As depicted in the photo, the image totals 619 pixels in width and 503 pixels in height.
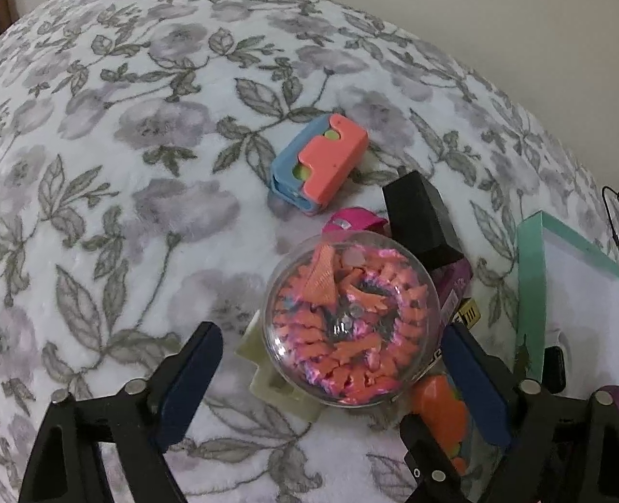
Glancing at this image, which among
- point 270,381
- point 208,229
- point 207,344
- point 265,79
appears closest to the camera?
point 207,344

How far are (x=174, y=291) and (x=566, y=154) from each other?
50.1 centimetres

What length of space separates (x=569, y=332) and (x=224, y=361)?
0.293 m

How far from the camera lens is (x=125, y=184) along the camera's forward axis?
0.163 metres

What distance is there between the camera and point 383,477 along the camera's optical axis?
13.5 centimetres

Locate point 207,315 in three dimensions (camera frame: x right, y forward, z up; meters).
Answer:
(-0.055, 0.150, -0.034)

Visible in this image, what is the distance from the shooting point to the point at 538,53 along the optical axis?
24.5cm

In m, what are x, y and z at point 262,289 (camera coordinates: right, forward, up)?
(-0.026, 0.161, -0.021)

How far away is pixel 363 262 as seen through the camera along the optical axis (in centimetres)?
11.3

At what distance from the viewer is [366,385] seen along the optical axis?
10.2cm

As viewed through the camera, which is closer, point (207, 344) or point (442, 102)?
point (207, 344)

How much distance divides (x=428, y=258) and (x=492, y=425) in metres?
0.107

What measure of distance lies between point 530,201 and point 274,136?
250 millimetres

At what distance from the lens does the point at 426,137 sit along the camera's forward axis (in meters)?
0.226

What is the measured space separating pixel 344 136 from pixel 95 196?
0.171 metres

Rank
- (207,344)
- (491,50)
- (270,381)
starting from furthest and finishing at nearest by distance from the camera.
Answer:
(491,50), (270,381), (207,344)

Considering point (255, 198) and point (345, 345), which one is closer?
point (345, 345)

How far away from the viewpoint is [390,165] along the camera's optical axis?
0.207 meters

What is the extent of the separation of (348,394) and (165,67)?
0.275 m

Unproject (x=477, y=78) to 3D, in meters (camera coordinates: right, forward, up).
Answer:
(0.214, 0.292, 0.225)

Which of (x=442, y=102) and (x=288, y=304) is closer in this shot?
(x=288, y=304)

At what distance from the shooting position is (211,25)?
0.762 ft

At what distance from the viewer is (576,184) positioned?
0.278 meters
